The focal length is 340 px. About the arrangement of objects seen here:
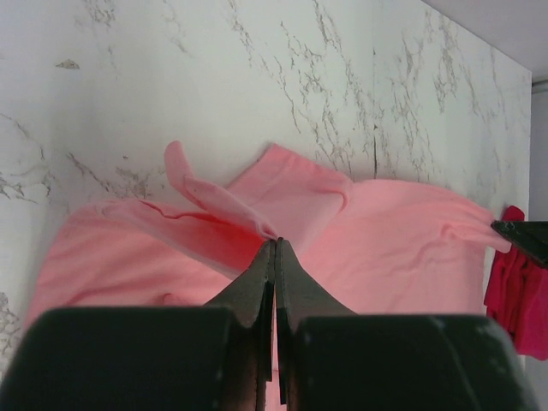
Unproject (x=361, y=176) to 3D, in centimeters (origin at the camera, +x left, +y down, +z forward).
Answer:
(-9.0, -3.3, 36.7)

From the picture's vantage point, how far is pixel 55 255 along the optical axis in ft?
0.647

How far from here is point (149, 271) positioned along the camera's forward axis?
0.747 feet

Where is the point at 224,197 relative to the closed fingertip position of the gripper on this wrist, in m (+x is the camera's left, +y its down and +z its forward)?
(0.030, -0.024, 0.045)

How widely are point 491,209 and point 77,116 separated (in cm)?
62.3

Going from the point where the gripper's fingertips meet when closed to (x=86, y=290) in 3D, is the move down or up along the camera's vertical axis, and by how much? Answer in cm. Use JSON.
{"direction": "down", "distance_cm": 3.3}

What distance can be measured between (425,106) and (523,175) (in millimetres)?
382

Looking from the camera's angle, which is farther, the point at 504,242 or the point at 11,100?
the point at 504,242

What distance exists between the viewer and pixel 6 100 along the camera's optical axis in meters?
0.184

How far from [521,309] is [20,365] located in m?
0.683

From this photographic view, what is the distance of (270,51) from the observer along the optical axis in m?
0.289

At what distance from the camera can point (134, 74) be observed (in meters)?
0.223

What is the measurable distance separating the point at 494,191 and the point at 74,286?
63.6 cm

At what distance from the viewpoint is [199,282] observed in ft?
0.816

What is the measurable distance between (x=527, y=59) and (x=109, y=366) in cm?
81.1

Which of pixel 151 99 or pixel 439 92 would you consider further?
pixel 439 92

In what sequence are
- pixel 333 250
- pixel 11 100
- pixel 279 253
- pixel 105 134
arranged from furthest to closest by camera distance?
1. pixel 333 250
2. pixel 105 134
3. pixel 11 100
4. pixel 279 253

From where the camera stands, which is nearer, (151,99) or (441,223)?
(151,99)

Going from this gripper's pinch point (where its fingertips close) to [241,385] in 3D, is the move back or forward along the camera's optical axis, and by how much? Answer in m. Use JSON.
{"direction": "back", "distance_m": 0.098}

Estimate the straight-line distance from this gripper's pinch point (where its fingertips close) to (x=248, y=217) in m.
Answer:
0.031

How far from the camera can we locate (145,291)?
0.227m

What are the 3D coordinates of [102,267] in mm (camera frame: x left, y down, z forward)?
(112, 38, 211)

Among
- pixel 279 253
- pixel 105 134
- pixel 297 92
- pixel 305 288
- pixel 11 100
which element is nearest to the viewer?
pixel 305 288

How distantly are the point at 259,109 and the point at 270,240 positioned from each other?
0.528 ft

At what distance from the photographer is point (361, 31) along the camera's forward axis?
0.360m

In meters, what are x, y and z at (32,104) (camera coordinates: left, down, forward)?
(0.141, -0.059, 0.191)

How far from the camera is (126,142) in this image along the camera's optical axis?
22.2 centimetres
